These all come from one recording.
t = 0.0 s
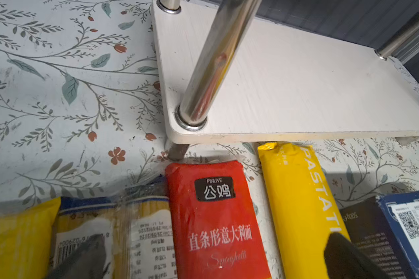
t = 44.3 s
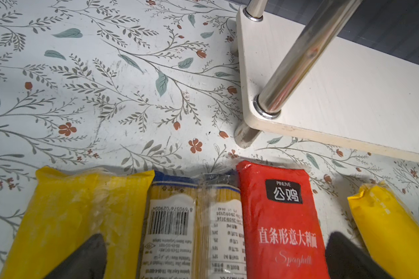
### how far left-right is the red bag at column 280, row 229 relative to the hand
2.3 in to the right

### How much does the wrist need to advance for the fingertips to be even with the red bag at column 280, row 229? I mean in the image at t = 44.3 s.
3.0 in

